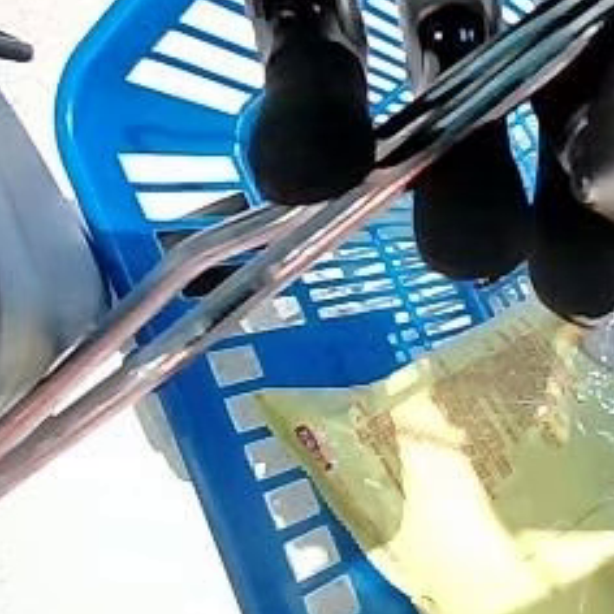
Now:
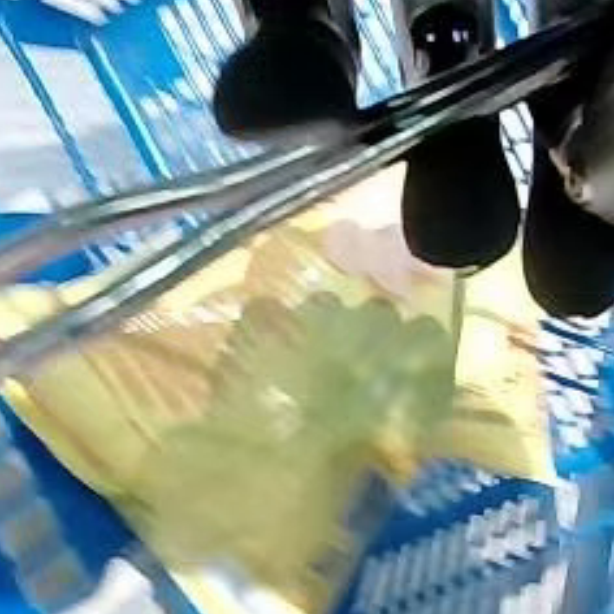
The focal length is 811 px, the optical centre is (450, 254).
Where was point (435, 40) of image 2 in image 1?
on the gripper
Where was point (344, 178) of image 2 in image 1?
moved
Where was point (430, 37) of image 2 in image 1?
on the gripper
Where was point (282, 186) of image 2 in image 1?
moved
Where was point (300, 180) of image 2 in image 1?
moved
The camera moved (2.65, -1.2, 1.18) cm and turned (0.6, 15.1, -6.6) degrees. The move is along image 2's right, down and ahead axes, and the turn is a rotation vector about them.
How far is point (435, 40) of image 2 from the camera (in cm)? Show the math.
In image 1: it moves with the camera, so can't triangulate
Estimated depth ≈ 13.3 cm
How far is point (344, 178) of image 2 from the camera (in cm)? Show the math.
In image 1: it moved, so can't triangulate
Estimated depth ≈ 11.2 cm
